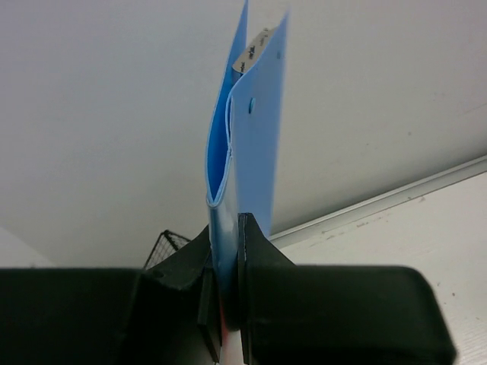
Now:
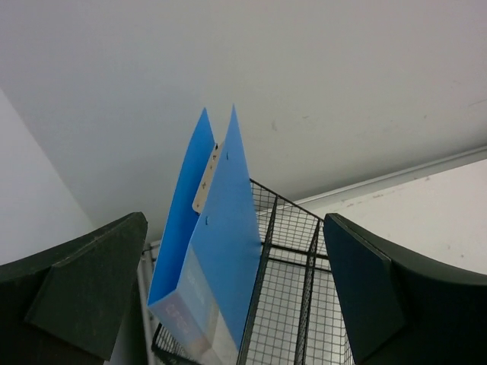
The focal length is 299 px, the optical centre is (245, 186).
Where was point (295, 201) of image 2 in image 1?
[273, 235]
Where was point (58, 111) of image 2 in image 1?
[5, 195]
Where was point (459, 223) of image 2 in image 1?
[454, 253]
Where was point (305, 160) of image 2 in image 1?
[275, 195]
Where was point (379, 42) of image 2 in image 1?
[322, 75]
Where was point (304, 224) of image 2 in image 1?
hidden
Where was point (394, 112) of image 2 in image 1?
[367, 136]
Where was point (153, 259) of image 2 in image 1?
hidden
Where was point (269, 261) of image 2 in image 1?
hidden
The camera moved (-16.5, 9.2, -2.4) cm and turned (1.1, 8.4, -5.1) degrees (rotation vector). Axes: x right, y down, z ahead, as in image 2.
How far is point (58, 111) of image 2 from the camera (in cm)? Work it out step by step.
Match in image 1: (5, 195)
Lens distortion: small
Corrected for the turn = (5, 195) rotated by (-1.1, -8.4, 5.1) degrees = (-77, 176)
Parallax in x = -77 − 58 = -135 px
Pixels from centre = -77 − 245 = -322 px
Depth = (focal length × move right − pixels from centre × move ahead) / parallax = (299 × (-16.5) − (-322) × (-2.4)) / (-135) = (-4933.5 − 772.8) / (-135) = -5706.3 / (-135) = 42.3 cm
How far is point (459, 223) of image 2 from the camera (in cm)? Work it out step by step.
Match in image 1: (454, 253)
Lens distortion: small
Corrected for the turn = (454, 253) rotated by (-1.1, -8.4, 5.1) degrees = (389, 268)
Parallax in x = 389 − 459 = -70 px
Pixels from centre = 389 − 245 = 144 px
Depth = (focal length × move right − pixels from centre × move ahead) / parallax = (299 × (-16.5) − 144 × (-2.4)) / (-70) = (-4933.5 − (-345.6)) / (-70) = -4587.9 / (-70) = 65.5 cm
